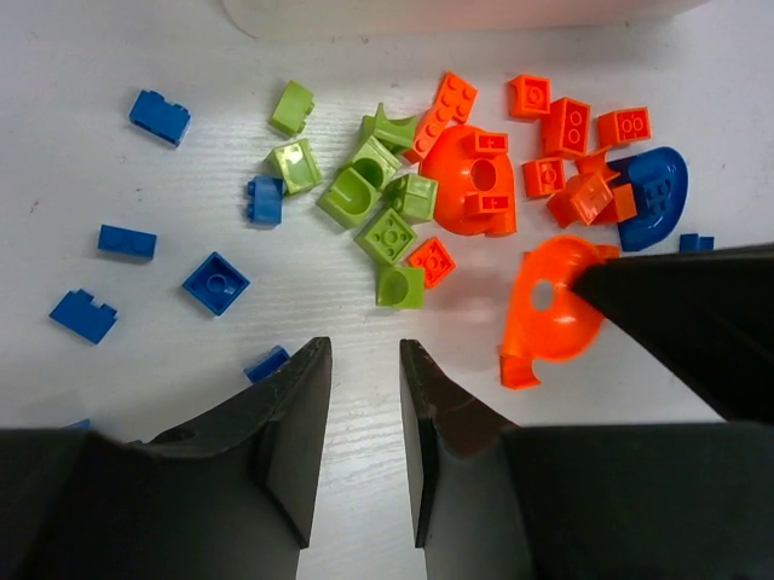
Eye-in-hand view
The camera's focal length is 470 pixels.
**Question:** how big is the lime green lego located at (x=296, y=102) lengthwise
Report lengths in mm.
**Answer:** Roughly 18 mm at its longest.

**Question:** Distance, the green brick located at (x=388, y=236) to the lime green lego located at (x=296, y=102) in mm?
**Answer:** Around 58 mm.

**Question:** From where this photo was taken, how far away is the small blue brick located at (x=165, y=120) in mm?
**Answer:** It's 150 mm away.

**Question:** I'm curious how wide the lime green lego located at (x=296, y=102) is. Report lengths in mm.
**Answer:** About 10 mm across.

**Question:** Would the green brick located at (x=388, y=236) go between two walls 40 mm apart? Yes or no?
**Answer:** yes

